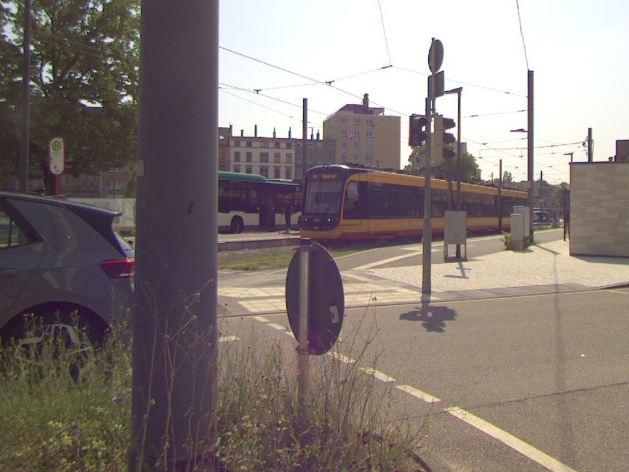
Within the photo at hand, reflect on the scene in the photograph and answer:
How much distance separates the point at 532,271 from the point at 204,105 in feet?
39.1

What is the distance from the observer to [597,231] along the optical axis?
18336 mm

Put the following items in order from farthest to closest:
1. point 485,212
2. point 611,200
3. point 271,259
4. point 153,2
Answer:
point 485,212 → point 611,200 → point 271,259 → point 153,2

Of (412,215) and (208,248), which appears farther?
(412,215)

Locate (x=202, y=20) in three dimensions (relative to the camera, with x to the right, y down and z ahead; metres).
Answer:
(-0.47, -0.86, 2.47)

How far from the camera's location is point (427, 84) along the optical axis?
11.2 meters

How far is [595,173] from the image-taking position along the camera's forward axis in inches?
720

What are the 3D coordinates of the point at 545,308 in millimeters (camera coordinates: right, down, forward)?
(3408, 1026, 8734)

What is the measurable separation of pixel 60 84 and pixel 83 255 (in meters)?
47.8

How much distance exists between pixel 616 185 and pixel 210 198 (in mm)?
18347

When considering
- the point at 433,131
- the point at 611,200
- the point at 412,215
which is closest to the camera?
the point at 433,131

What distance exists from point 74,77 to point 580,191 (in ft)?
131

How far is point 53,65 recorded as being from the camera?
47.5m

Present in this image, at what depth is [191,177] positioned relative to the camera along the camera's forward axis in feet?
8.02

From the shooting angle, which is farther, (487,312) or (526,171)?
(526,171)

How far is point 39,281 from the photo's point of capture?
4233 millimetres

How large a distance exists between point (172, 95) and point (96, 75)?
147 ft

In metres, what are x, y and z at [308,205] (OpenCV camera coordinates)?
(-0.24, -1.28, 25.94)

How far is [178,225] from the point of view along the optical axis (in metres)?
2.45

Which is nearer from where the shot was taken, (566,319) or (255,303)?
(566,319)

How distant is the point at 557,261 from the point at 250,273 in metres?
7.46

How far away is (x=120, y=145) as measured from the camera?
45.4 meters

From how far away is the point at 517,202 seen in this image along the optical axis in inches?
806
